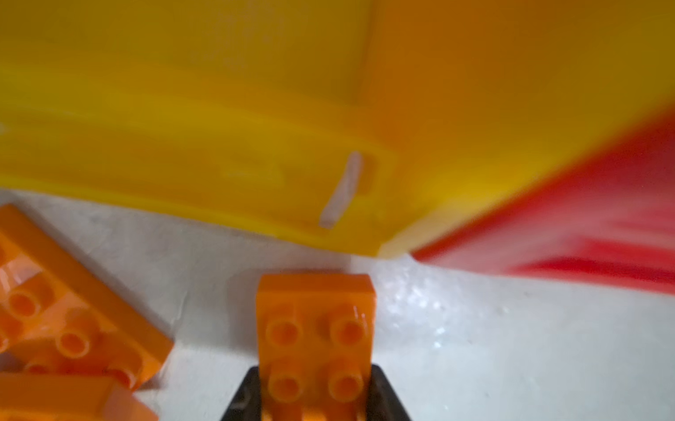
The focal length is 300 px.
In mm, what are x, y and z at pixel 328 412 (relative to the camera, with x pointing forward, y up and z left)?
(88, -56, 3)

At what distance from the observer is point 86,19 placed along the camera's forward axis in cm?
6.8

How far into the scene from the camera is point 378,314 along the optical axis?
0.103 m

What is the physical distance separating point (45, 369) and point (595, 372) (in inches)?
7.42

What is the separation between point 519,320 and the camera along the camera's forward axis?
11.0 centimetres

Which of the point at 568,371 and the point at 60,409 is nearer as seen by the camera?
the point at 60,409

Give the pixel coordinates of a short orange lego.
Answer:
(316, 319)

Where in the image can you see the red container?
(641, 236)

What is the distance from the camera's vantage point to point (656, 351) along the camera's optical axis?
119 millimetres

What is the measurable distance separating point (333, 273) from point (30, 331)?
9.4cm

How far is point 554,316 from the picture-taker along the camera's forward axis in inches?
4.35

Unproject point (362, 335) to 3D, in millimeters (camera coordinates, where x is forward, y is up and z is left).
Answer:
(83, -32, -6)

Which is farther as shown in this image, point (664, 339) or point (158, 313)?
point (664, 339)

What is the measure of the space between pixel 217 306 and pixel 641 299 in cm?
14.5

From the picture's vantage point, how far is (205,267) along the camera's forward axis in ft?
0.301

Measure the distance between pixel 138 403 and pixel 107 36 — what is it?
0.327 feet

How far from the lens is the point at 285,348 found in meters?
0.081

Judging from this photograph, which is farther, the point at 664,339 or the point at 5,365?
the point at 664,339

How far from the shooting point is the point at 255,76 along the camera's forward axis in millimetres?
76
